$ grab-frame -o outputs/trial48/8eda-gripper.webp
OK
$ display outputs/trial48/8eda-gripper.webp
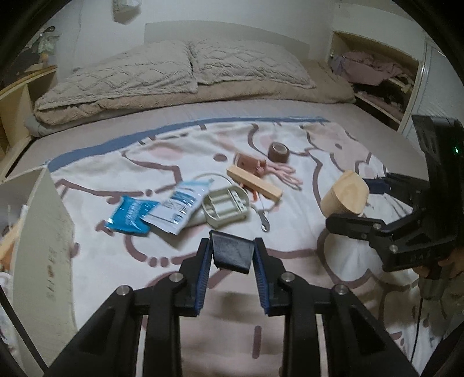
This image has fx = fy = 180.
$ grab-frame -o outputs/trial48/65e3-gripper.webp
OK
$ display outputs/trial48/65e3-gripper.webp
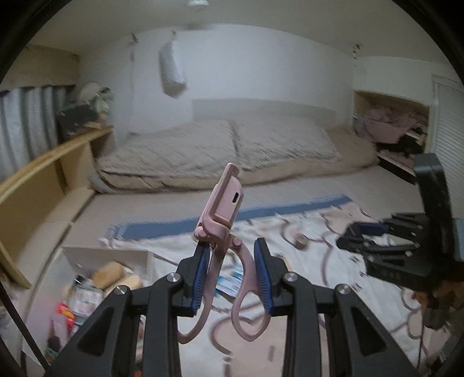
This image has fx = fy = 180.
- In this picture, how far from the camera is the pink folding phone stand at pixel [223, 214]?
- 4.1 inches.
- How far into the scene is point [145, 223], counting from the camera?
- 22.2 inches.
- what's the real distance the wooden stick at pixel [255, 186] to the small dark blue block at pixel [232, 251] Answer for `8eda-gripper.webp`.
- 6.9 inches.
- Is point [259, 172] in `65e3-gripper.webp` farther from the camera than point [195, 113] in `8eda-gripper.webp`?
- Yes.
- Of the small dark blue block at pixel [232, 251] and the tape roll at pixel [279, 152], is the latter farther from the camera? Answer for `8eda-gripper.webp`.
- Yes.
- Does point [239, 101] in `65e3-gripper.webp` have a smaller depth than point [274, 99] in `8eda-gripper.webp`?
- No.
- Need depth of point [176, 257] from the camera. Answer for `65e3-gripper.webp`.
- 17.6 inches.
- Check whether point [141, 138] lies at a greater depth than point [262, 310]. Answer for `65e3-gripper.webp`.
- Yes.
